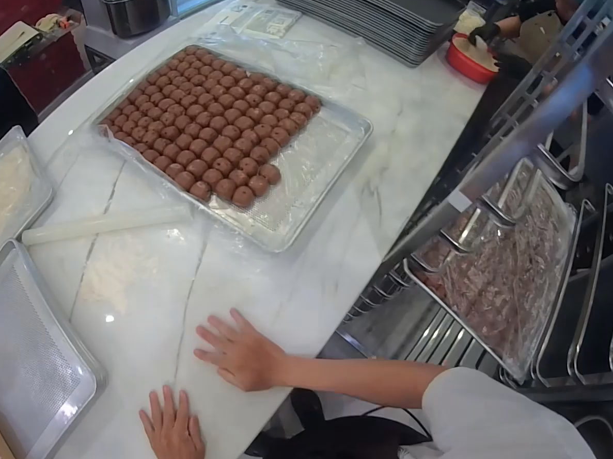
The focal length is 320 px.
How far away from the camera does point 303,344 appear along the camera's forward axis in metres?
0.514

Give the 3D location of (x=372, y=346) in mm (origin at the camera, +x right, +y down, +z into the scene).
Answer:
(293, 518, 1330)

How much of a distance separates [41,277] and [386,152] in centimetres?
83.1

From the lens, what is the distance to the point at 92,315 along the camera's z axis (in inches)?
19.16

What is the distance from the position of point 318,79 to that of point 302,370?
0.697m

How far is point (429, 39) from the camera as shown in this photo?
76.3 cm

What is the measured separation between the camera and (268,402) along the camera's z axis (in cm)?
47.0

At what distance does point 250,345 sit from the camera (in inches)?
19.72

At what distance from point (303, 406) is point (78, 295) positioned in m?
1.042

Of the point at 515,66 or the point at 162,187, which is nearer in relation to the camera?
the point at 162,187

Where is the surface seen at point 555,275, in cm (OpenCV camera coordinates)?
(65.9, 10.7, 64.6)

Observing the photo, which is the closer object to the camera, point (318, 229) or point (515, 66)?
point (318, 229)

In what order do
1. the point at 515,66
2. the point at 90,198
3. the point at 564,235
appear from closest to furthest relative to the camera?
the point at 90,198
the point at 564,235
the point at 515,66

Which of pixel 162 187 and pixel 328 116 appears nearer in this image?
pixel 162 187

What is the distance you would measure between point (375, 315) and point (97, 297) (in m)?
1.233

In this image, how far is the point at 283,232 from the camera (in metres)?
0.589

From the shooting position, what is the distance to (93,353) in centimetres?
46.1

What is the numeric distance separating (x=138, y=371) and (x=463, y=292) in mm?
650

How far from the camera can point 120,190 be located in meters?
0.579

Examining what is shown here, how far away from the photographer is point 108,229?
0.555 metres

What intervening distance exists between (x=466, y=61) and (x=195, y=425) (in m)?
1.241

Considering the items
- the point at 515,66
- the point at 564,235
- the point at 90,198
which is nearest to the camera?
the point at 90,198

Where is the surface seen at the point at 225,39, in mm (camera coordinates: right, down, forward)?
(-243, -568, 802)
